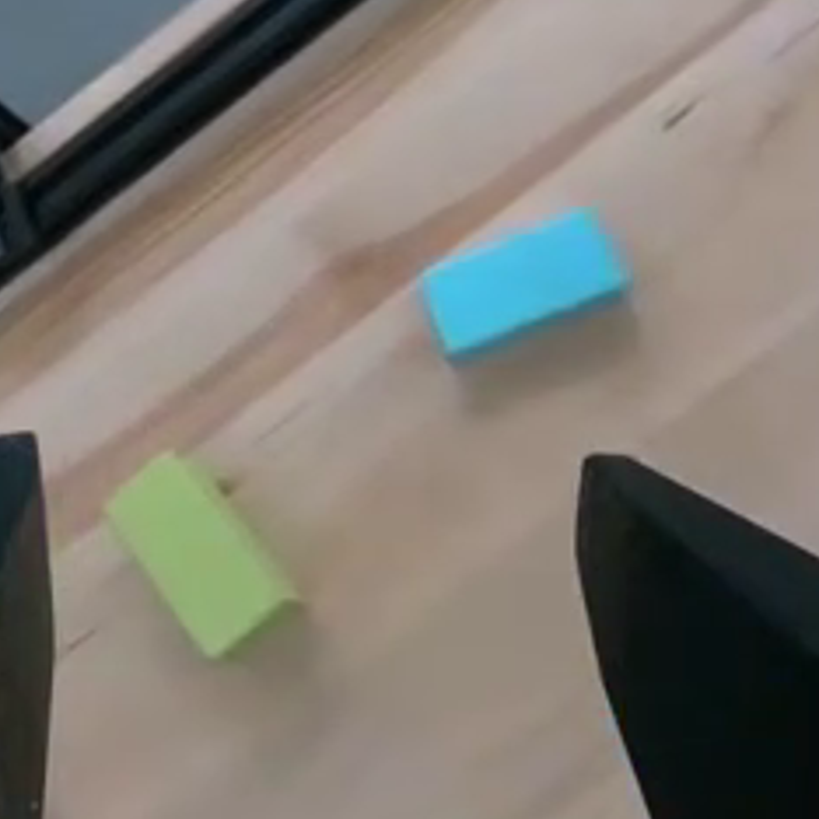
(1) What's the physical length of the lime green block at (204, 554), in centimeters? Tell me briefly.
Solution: From one end to the other, the lime green block at (204, 554) is roughly 6.0 centimeters.
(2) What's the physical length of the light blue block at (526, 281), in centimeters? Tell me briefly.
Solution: From one end to the other, the light blue block at (526, 281) is roughly 6.2 centimeters.
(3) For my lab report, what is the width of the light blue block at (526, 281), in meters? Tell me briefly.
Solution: Edge to edge, the light blue block at (526, 281) spans 0.032 meters.
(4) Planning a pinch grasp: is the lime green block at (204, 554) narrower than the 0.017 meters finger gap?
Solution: no
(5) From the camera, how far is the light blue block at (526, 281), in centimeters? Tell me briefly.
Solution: Looking through the camera, the light blue block at (526, 281) is about 35.8 centimeters away.
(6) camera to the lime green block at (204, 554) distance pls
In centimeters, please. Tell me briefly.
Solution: The depth of the lime green block at (204, 554) is 34.6 centimeters.
